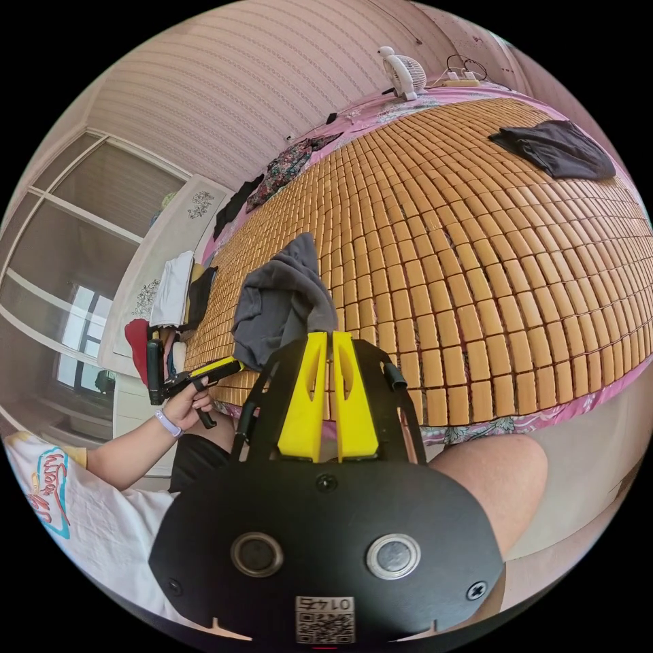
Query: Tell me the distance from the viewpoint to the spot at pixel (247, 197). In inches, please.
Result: 41.8 in
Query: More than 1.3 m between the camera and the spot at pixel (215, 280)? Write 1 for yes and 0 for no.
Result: 0
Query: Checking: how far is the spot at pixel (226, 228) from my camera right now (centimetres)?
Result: 112.1 cm
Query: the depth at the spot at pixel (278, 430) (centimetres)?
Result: 6.3 cm
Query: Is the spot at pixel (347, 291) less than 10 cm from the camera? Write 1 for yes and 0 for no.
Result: 0
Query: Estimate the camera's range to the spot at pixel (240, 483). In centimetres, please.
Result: 4.2 cm
